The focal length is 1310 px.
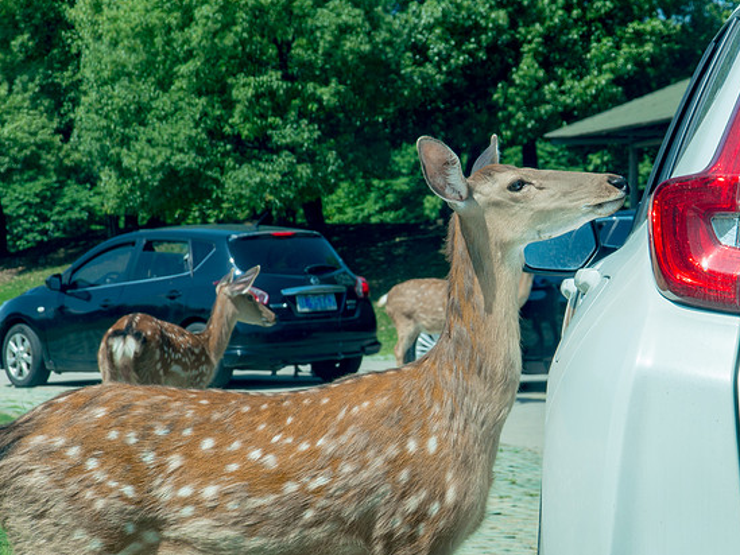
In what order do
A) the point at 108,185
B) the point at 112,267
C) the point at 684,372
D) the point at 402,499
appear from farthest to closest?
the point at 108,185 → the point at 112,267 → the point at 402,499 → the point at 684,372

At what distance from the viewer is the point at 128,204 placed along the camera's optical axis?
3388 centimetres

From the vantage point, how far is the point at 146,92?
33006mm

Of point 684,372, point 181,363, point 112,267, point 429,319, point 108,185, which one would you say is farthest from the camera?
point 108,185

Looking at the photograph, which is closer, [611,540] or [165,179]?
[611,540]

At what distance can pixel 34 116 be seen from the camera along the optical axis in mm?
42381

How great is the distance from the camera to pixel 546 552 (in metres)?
2.63

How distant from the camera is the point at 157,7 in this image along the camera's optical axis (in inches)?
1297

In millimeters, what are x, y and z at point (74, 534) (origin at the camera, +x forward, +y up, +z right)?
(4110, -785, -897)

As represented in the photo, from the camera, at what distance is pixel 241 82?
103 ft

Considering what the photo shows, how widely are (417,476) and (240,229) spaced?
41.6 feet

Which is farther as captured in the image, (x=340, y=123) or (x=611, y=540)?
(x=340, y=123)

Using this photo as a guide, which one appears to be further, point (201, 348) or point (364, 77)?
point (364, 77)

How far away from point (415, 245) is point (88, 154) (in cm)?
938

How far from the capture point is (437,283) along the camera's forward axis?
1526cm

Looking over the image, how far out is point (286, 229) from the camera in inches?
663

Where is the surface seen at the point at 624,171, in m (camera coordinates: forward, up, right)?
(44.53, 3.64, 8.75)

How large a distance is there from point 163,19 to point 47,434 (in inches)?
1156

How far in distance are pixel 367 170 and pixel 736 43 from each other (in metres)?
29.3

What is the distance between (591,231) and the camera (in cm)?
487

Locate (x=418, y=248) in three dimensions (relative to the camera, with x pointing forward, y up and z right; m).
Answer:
(37.56, 0.83, 1.40)

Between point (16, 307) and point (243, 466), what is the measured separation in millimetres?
14171

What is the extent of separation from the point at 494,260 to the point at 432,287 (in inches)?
430
